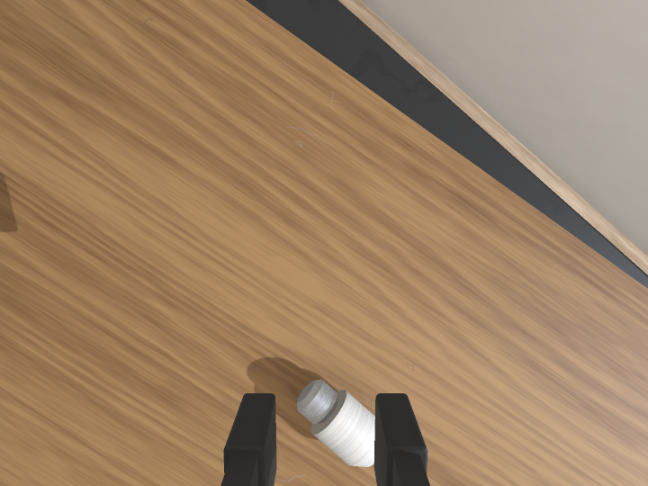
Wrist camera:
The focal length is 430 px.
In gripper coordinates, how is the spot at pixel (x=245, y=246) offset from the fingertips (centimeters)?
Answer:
3.8 to the left, 2.8 up, 10.4 forward
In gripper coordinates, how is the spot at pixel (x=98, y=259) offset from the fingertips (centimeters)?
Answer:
10.5 to the left, 2.3 up, 9.8 forward
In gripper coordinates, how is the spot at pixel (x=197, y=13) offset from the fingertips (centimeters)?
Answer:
6.0 to the left, 13.7 up, 12.0 forward
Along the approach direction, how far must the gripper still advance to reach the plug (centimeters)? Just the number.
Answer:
7.2
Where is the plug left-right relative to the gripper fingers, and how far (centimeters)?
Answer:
0.6 to the right
